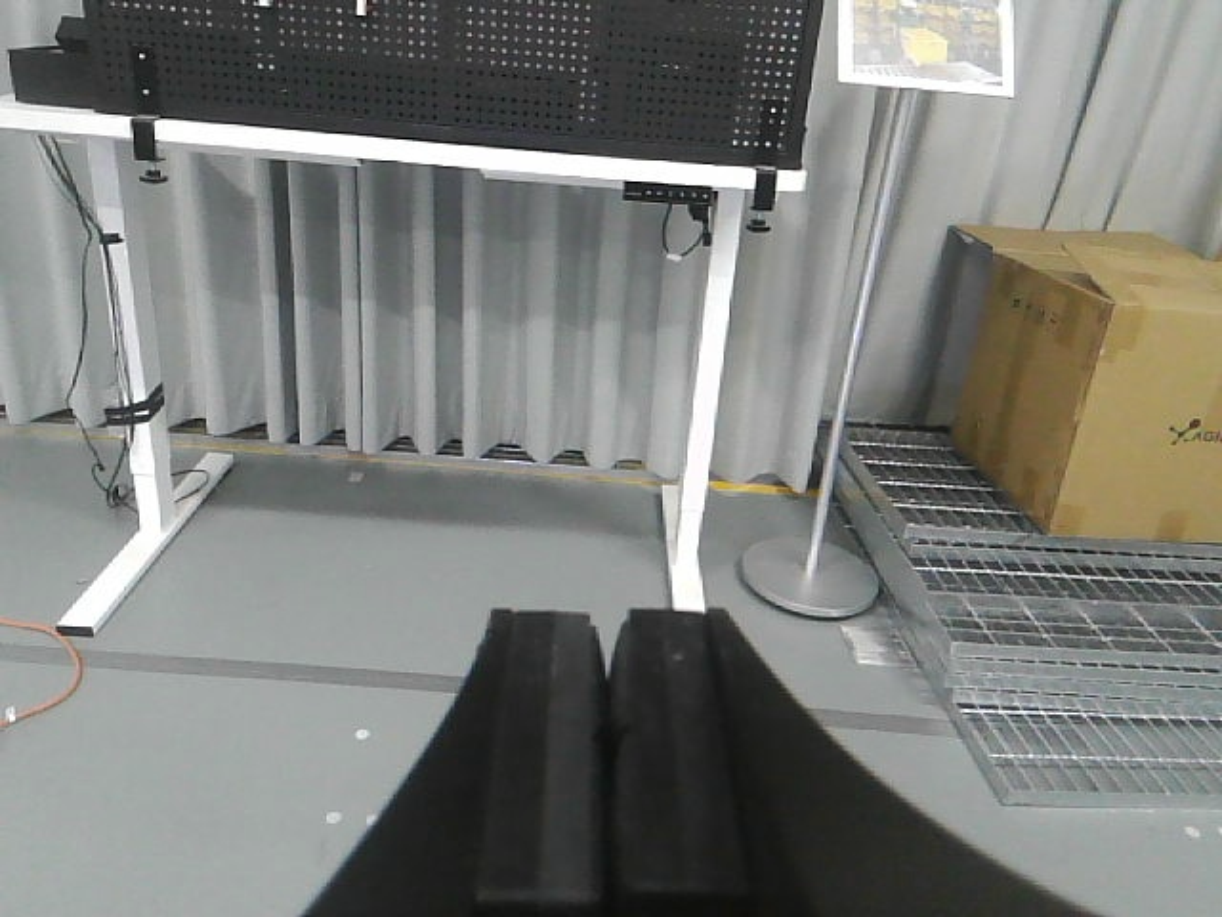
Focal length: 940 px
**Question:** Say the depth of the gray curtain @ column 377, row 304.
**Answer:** 216.7 cm

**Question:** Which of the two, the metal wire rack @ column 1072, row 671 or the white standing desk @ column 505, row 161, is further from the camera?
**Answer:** the metal wire rack

